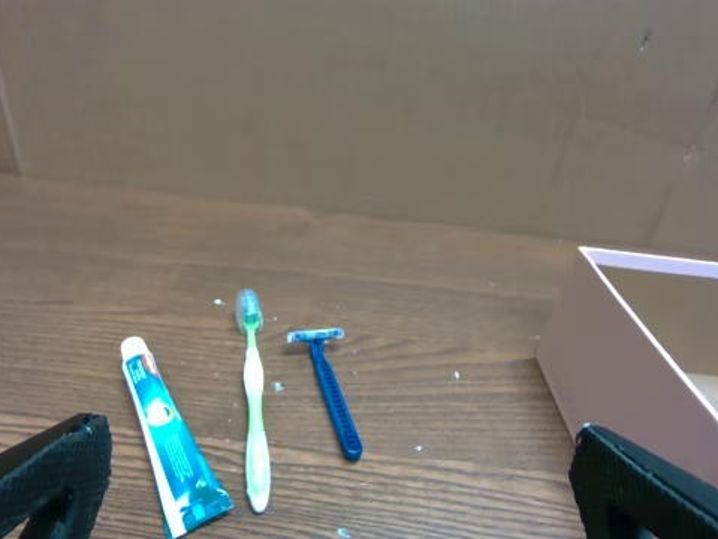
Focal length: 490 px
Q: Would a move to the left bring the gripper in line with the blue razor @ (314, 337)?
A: yes
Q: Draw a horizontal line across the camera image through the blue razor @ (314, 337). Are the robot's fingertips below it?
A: yes
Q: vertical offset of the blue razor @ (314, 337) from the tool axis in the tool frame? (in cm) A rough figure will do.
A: 14 centimetres down
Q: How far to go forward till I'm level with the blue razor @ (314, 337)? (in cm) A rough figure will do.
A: 24 centimetres
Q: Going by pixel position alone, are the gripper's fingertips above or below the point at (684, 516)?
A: above
